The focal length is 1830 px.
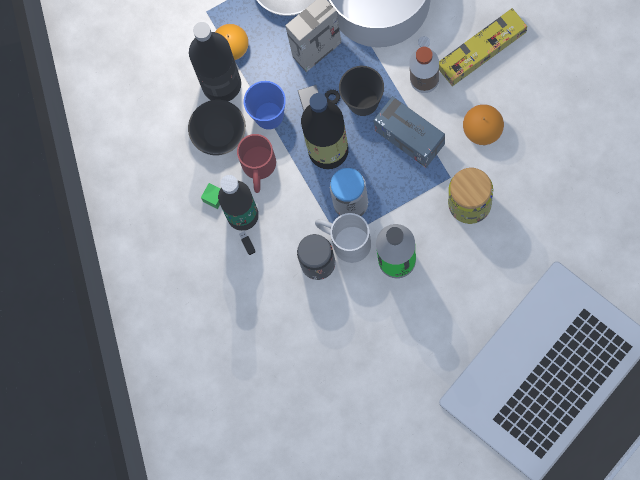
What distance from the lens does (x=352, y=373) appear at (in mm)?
3321

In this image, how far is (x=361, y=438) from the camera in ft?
10.80

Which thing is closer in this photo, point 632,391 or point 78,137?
point 632,391

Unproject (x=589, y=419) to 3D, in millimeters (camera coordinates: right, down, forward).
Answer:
(481, 320, 3260)

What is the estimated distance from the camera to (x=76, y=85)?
3480 millimetres

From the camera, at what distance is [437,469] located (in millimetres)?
3272

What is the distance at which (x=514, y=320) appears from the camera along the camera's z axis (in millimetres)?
3313

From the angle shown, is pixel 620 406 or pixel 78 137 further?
pixel 78 137

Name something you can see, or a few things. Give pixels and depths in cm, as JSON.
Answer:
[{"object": "cup", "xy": [265, 104], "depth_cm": 344.2}]

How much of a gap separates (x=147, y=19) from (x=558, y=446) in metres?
1.12

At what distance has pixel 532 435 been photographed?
326.3cm

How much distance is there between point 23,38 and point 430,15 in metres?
0.77

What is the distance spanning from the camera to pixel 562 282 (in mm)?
3324

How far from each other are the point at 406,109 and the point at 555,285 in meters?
0.42

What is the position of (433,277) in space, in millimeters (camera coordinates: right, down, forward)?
(208, 69, 3353)

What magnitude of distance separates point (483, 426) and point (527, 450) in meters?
0.09

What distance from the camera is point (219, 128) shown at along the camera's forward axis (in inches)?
135.40
